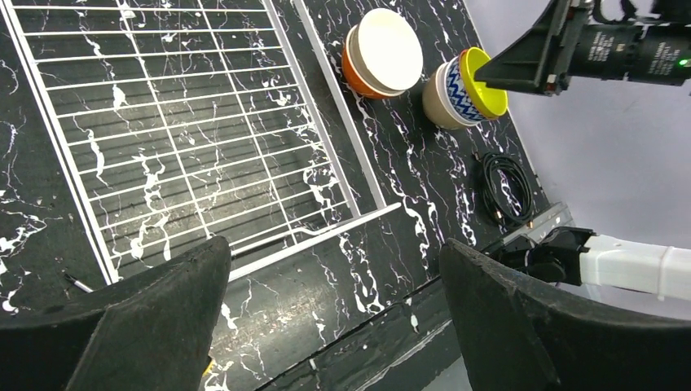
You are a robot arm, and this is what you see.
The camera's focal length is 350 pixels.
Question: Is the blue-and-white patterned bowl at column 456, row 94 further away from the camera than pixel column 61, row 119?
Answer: Yes

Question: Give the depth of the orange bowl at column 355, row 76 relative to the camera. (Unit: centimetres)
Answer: Approximately 48.8 cm

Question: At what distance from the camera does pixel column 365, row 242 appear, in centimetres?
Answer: Approximately 49.4 cm

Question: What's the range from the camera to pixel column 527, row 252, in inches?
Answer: Approximately 22.2 in

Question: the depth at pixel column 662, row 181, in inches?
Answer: Approximately 25.2 in

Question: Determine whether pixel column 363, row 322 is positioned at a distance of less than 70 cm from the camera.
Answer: Yes

